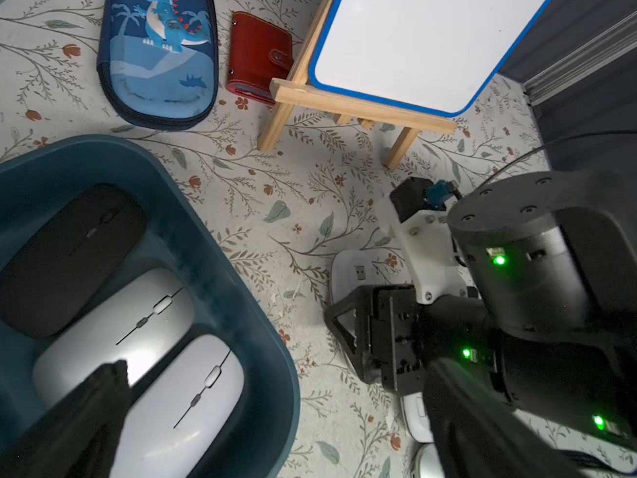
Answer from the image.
In the picture, does the path from the blue case at 158,50 to the black mouse go down or up? -> down
Gripper to the right of the blue case at 158,50? True or false? -> true
which way do i move the gripper sideways to get away from the black mouse? -> right
If the gripper moves 8 centimetres forward, will its fingertips undershoot the black mouse? True or false? -> true
